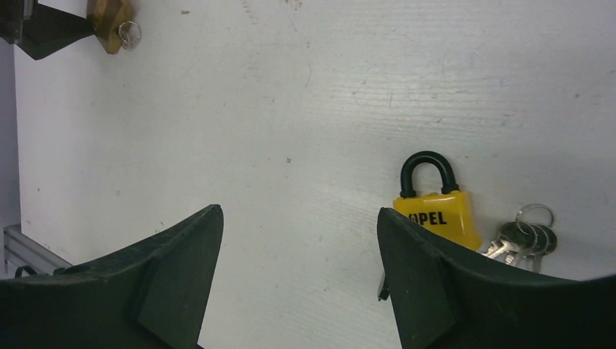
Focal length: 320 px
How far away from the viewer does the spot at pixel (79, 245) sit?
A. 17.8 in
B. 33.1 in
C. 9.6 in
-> A. 17.8 in
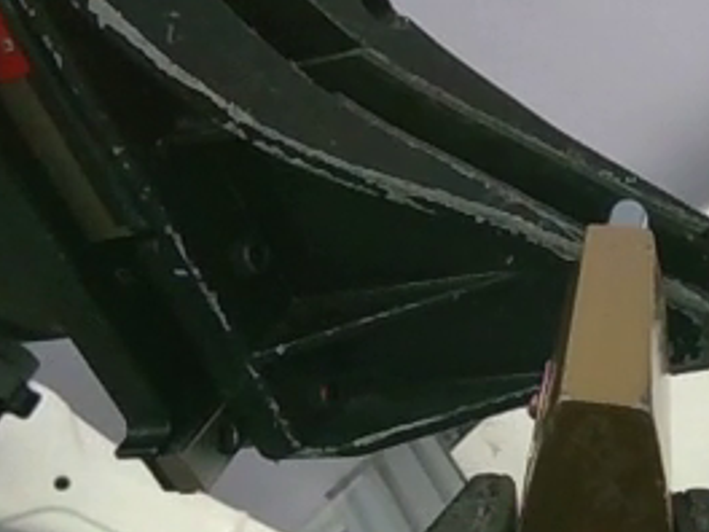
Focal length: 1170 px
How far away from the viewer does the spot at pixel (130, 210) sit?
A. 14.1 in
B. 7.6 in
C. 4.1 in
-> B. 7.6 in
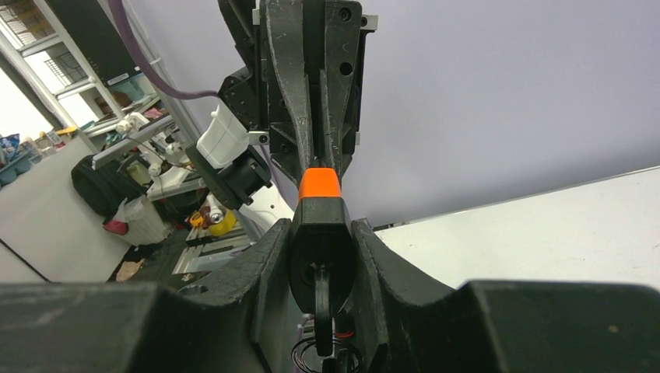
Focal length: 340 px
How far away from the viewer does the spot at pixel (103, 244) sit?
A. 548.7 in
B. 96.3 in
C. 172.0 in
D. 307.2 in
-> B. 96.3 in
